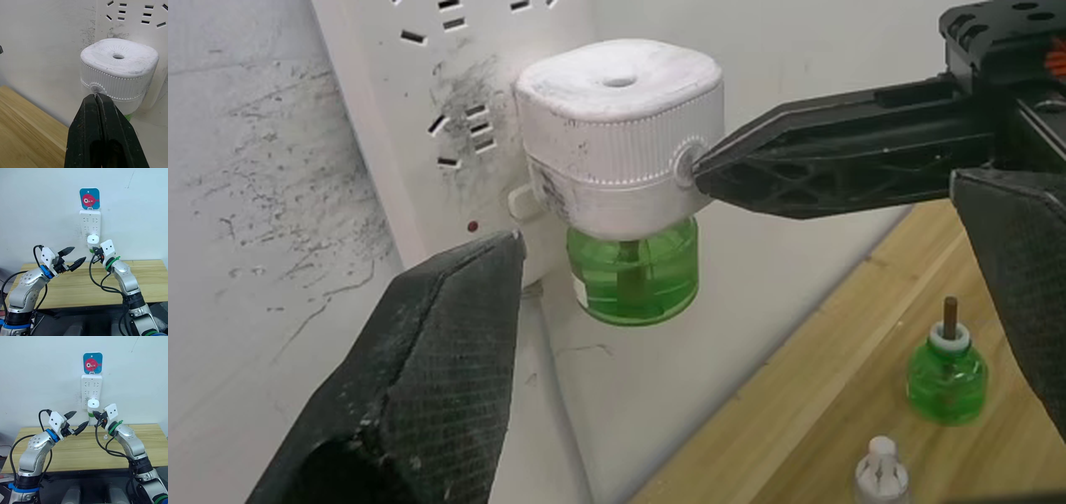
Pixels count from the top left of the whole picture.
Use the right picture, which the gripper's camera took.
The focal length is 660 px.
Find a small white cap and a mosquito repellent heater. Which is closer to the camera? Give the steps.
Small white cap: pixel (881, 471), depth ≈ 33.8 cm
Mosquito repellent heater: pixel (619, 116), depth ≈ 16.4 cm
Compare the depths: 16.4 < 33.8
Closer: mosquito repellent heater
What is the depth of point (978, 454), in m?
0.351
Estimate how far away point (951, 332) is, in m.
0.393
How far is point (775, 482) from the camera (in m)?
0.346
